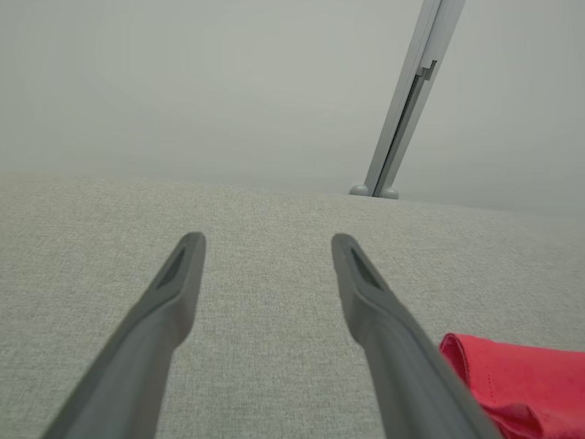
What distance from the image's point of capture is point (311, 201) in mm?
397

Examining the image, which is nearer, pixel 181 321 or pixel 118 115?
pixel 181 321

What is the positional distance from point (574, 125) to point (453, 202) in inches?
11.09

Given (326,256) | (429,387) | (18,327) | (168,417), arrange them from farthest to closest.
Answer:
(326,256) → (18,327) → (168,417) → (429,387)

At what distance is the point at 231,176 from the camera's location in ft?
2.336

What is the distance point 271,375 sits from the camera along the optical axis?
0.644 feet

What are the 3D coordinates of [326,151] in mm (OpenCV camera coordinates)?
(70, -141, 698)

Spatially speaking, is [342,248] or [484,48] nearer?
[342,248]

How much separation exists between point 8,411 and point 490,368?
0.873 ft

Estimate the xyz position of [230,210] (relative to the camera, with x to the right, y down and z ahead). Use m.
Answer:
(-0.066, -0.009, 0.350)

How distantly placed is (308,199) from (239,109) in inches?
12.78

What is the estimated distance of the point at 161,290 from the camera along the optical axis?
0.079m

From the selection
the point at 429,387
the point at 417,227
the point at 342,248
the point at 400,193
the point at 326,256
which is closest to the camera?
the point at 429,387

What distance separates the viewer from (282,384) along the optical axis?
0.192 m

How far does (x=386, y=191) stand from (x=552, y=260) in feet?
1.410

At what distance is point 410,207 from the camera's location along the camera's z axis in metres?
0.426

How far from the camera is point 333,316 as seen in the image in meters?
0.240

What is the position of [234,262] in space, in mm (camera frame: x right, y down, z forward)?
(-48, 35, 274)

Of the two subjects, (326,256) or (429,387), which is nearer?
(429,387)

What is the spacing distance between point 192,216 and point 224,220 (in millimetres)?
31

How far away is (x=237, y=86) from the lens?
613 mm

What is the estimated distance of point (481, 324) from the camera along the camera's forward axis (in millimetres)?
256

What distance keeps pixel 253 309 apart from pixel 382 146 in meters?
0.561
